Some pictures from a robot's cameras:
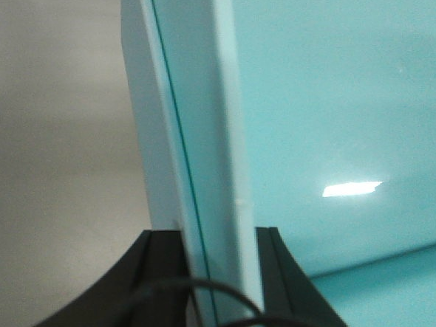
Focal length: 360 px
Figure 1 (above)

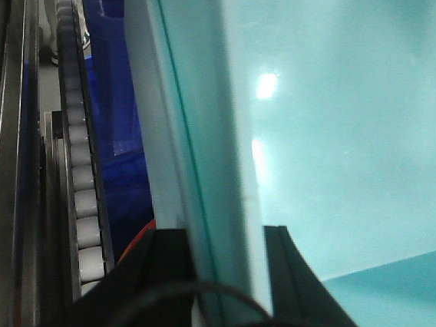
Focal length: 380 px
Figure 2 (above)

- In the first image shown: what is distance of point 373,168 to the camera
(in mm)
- Its depth is about 199 mm.
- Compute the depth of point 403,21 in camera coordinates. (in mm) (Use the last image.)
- The depth is 207 mm.
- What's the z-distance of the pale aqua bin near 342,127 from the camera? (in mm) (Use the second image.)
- That's 206 mm.
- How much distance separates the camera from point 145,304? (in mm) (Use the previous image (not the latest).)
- About 74 mm from the camera.
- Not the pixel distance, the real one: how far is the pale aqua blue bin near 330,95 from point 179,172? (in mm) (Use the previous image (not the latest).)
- The distance is about 116 mm.
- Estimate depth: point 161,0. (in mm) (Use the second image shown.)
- Looks like 101 mm.
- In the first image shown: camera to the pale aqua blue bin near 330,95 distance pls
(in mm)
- Approximately 184 mm.
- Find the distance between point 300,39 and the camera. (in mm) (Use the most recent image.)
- Close to 189 mm.
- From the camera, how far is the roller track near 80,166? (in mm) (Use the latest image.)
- Approximately 447 mm.
